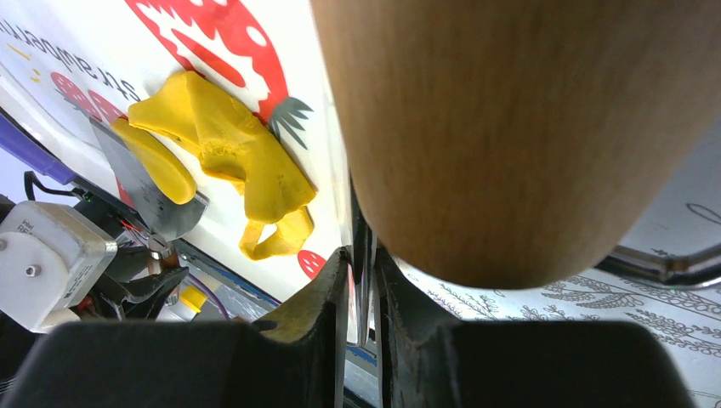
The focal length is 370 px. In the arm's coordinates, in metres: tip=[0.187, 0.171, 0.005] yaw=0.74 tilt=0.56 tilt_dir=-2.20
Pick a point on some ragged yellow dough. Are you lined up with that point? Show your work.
Ragged yellow dough: pixel (168, 173)
Spot straight below the gripper: (361, 253)
Gap right in the image ≈ -0.110 m
Gap up in the image ≈ -0.009 m (measured parallel to the ground, though from here the point appears above the landing spot)
Image right, in the arm's axes = (cos(yaw), sin(yaw)) = (cos(0.74), sin(0.74)) = (0.738, 0.674)
Image up, in the arm's axes = (-sin(yaw), cos(yaw)) = (-0.674, 0.738)
Move = gap right × image right + gap up × image up = -0.110 × (0.738, 0.674) + (-0.009) × (-0.674, 0.738) = (-0.075, -0.081) m
New position = tip + move = (0.187, 0.171) + (-0.075, -0.081) = (0.112, 0.090) m
Distance to move = √((-0.075)² + (-0.081)²) = 0.110 m
Lined up (within 0.02 m)? 0.110 ≥ 0.02, so no
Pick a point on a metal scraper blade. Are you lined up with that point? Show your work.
Metal scraper blade: pixel (171, 218)
Spot straight below the gripper: (361, 253)
Gap right in the image ≈ -0.132 m
Gap up in the image ≈ -0.060 m (measured parallel to the ground, though from here the point appears above the landing spot)
Image right, in the arm's axes = (cos(yaw), sin(yaw)) = (cos(0.74), sin(0.74)) = (0.738, 0.674)
Image up, in the arm's axes = (-sin(yaw), cos(yaw)) = (-0.674, 0.738)
Move = gap right × image right + gap up × image up = -0.132 × (0.738, 0.674) + (-0.060) × (-0.674, 0.738) = (-0.057, -0.133) m
New position = tip + move = (0.187, 0.171) + (-0.057, -0.133) = (0.130, 0.038) m
Distance to move = √((-0.057)² + (-0.133)²) = 0.145 m
Lined up (within 0.02 m)? 0.145 ≥ 0.02, so no
